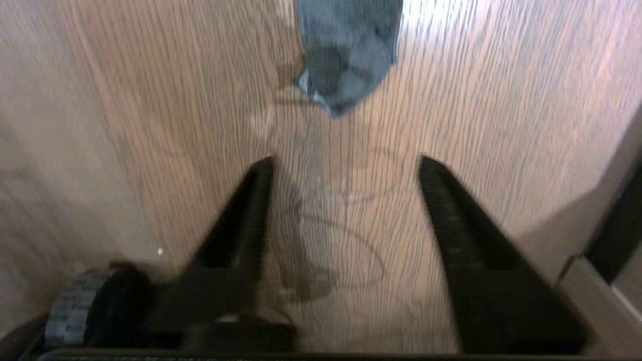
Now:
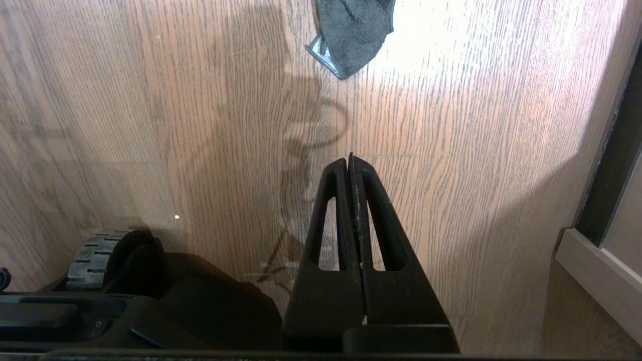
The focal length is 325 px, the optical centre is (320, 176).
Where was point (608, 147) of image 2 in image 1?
[632, 182]
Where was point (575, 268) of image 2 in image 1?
[581, 301]
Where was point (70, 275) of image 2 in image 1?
[48, 333]
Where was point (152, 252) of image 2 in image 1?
[137, 290]
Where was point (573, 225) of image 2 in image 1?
[583, 253]
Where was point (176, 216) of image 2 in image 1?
[160, 251]
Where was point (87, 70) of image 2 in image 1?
[34, 108]
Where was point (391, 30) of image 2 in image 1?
[393, 62]
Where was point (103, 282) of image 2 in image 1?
[84, 338]
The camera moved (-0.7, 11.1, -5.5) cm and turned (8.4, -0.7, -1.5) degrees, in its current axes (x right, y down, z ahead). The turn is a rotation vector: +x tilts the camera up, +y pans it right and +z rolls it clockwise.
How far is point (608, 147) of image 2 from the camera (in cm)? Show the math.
In image 1: (632, 182)
Lens distortion: too large to triangulate
Depth by eye ≈ 42.9 cm
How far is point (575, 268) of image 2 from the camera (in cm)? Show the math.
In image 1: (581, 301)
Lens distortion: too large to triangulate
Depth by eye ≈ 46.1 cm
